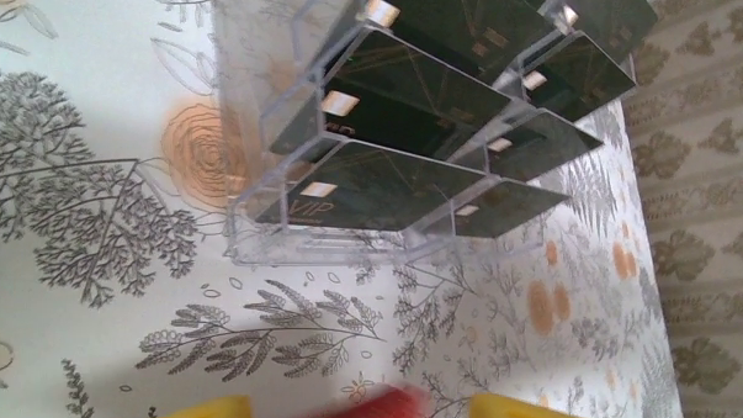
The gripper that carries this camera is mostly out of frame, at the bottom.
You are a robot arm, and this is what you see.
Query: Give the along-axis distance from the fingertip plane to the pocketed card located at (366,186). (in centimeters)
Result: 10.1 cm along the approach axis.
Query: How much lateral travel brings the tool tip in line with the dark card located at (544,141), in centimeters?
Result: 9.2 cm to the right.
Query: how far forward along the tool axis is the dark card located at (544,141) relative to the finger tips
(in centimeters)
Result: Around 16.6 cm forward.
